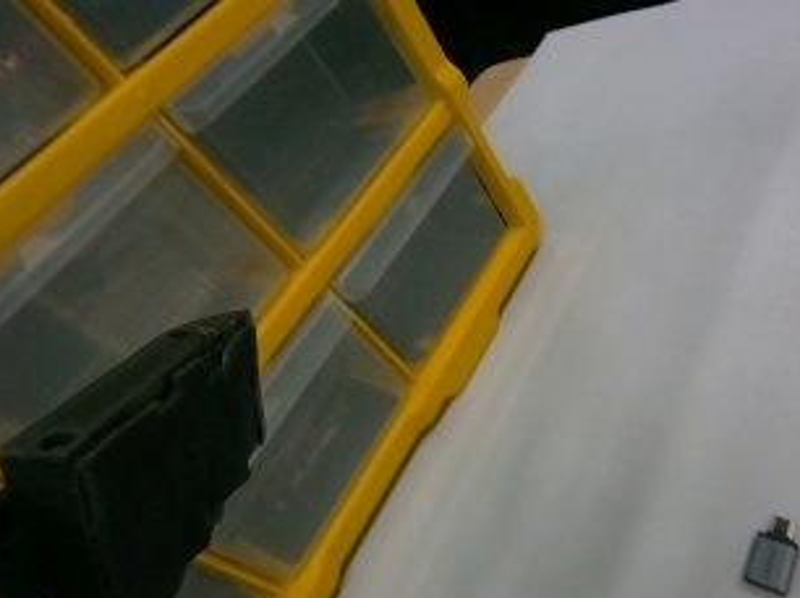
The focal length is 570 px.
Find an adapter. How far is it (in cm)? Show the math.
Position in the image: (769, 557)
Opposite edges: (763, 587), (786, 520)
Apparent size = √((786 − 763)² + (587 − 520)²) = 71 px
Real size ≈ 2.6 cm
Distance = focal length × real size / apparent size = 570 × 2.6 / 71 = 20.9 cm
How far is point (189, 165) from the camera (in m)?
0.213
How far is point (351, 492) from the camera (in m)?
0.288
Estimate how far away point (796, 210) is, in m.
0.302
